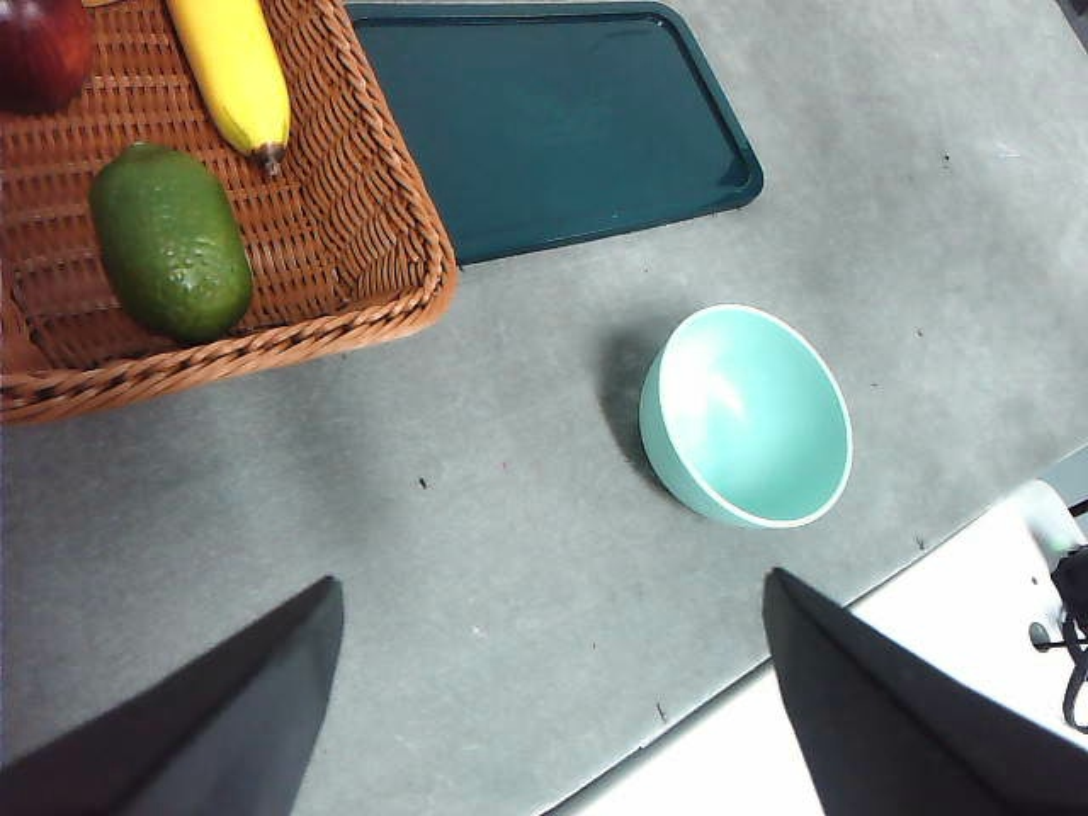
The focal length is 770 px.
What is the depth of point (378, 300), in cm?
33.9
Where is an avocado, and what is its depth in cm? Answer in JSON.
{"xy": [172, 242], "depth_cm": 28.9}
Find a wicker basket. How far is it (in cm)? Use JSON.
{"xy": [366, 221], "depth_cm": 35.7}
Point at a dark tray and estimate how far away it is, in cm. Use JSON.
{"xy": [544, 130], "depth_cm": 47.1}
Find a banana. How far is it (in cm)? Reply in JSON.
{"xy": [228, 68], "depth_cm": 34.2}
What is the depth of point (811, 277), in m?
0.53
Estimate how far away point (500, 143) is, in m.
0.45
